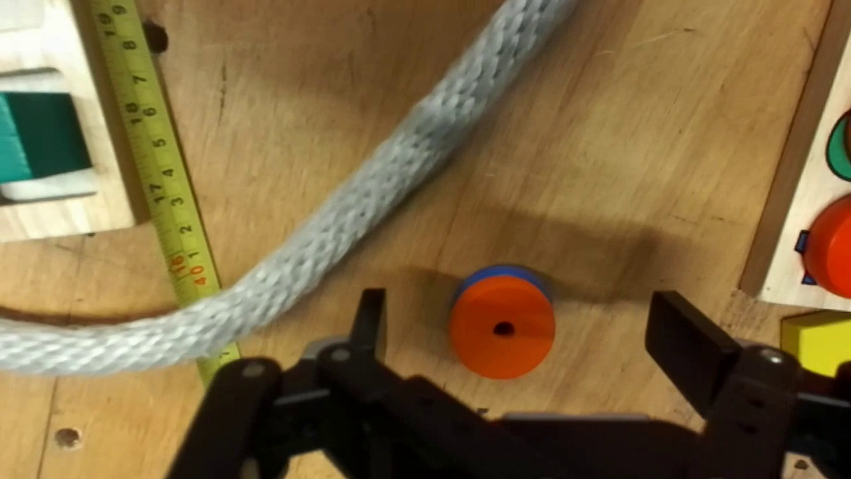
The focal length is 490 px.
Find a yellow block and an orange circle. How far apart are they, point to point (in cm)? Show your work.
Yellow block: at (818, 342), depth ≈ 18.5 cm
Orange circle: at (503, 353), depth ≈ 17.6 cm
Gap across the image ≈ 12.1 cm
Depth gap = 18.5 - 17.6 = 0.9 cm
Straight-line distance = √(gap across the image² + depth gap²) = √(12.1² + 0.9²) = 12.1 cm
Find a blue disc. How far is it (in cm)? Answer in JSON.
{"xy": [503, 271], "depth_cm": 17.9}
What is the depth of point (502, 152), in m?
0.171
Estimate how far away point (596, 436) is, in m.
0.091
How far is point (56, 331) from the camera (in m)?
0.171
